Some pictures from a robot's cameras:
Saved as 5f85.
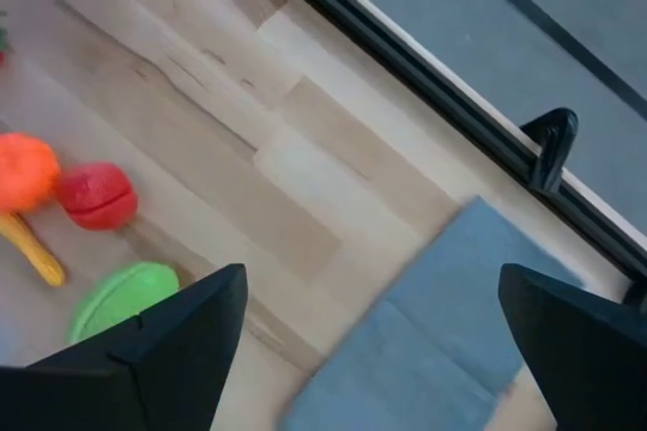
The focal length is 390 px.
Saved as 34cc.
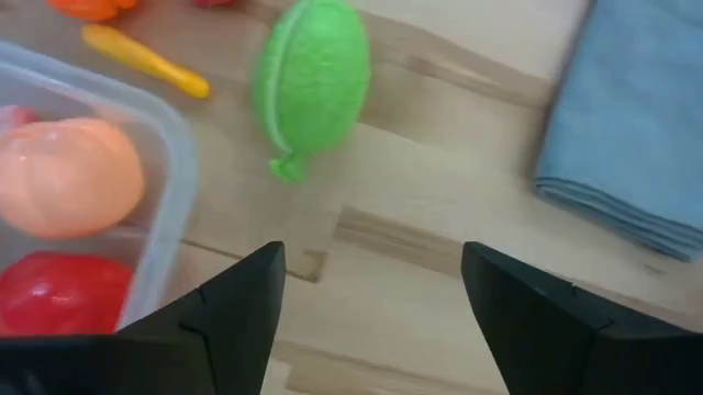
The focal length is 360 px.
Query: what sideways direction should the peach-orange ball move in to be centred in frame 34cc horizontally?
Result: Right.
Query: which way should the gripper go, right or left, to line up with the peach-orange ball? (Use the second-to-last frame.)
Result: Left.
